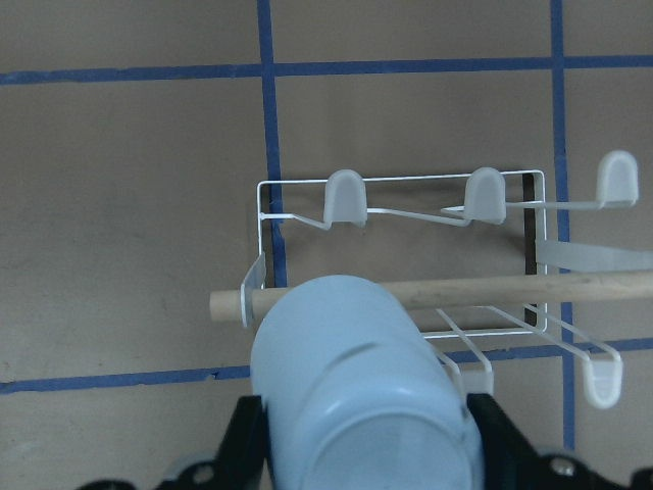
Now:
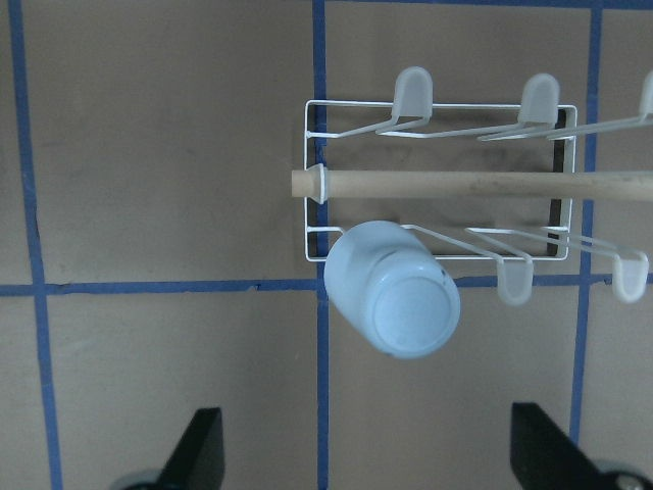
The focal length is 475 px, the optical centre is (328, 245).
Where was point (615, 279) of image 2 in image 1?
[587, 382]
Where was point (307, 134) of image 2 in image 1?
[261, 216]
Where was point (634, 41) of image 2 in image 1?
[600, 100]
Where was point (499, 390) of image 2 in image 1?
hidden
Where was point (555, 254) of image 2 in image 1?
[535, 324]
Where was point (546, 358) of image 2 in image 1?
[532, 437]
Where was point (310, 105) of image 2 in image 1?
[263, 185]
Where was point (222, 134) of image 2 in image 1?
[172, 217]
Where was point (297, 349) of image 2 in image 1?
hidden
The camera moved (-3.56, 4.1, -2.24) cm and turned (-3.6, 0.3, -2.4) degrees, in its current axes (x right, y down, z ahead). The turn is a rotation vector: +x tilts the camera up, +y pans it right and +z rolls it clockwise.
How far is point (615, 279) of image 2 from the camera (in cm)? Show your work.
Same point in image 1: (587, 382)
Lens distortion: small
Corrected for the turn = (587, 382) rotated by (3.6, -0.3, 2.4) degrees = (574, 360)
Disparity in y = 360 − 279 = 81 px
Pixels from centre = 360 − 245 = 115 px
Depth = (focal length × move down − pixels from centre × move ahead) ÷ disparity = (475 × 4.1 − 115 × (-2.24)) ÷ 81 = (1947.5 − (-257.6)) ÷ 81 = 2205.1 ÷ 81 = 27.2 cm
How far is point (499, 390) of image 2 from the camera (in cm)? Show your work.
Same point in image 1: hidden, so can't triangulate
Depth ≈ 43.9 cm
